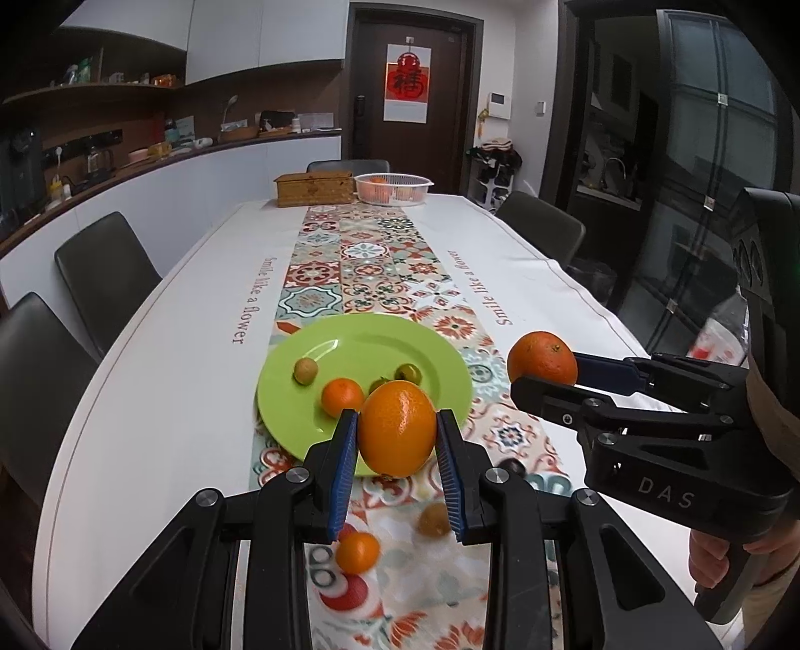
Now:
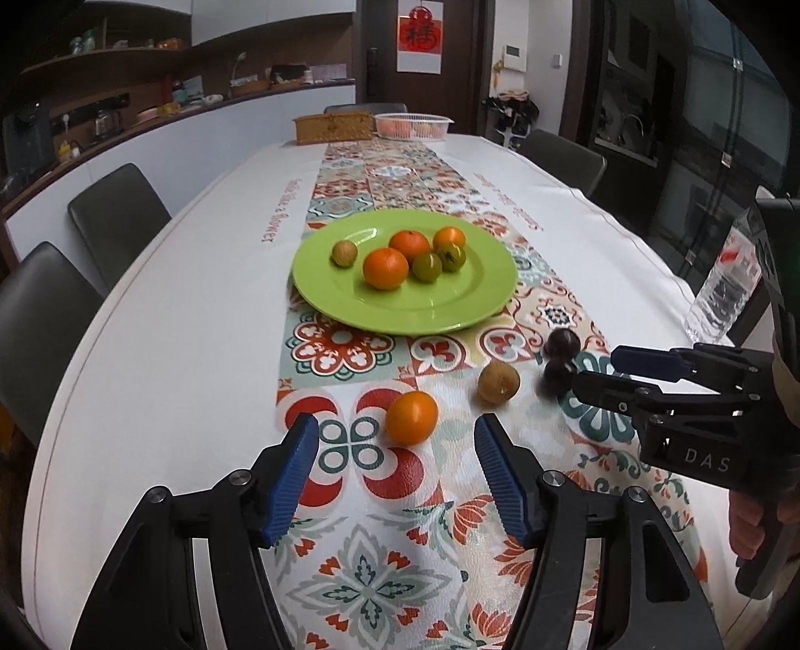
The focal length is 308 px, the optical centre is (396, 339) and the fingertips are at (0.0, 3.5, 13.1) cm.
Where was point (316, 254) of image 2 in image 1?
[279, 371]
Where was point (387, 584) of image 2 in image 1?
out of view
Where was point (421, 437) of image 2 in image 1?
[365, 569]
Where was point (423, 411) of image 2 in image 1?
[367, 550]
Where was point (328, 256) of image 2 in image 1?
[290, 374]
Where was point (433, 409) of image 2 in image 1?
[376, 548]
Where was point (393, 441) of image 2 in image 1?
[343, 570]
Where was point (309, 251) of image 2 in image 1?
[274, 367]
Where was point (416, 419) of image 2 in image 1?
[360, 556]
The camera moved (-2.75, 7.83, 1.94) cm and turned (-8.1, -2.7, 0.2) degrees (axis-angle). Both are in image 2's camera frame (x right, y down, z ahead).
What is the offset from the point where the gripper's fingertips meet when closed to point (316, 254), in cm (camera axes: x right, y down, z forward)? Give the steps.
Same point in image 1: (279, 371)
Lens distortion: too large to triangulate
Depth ≈ 29.8 cm
Right of the camera ≈ -8.2 cm
Down from the camera ≈ -8.7 cm
Offset = (right, down, depth) − fingertips = (-8.2, -8.7, 29.8) − (0.0, 3.5, 13.1) = (-8.2, -12.2, 16.7) cm
Between the fingers? no
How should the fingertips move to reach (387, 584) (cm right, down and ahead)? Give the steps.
Same point in image 1: out of view, so can't triangulate
Depth ≈ 12.4 cm
Right of the camera ≈ -0.5 cm
Down from the camera ≈ 12.9 cm
Offset = (right, down, depth) − fingertips = (-0.5, 12.9, 12.4) − (0.0, 3.5, 13.1) = (-0.5, 9.4, -0.7) cm
Between the fingers? no
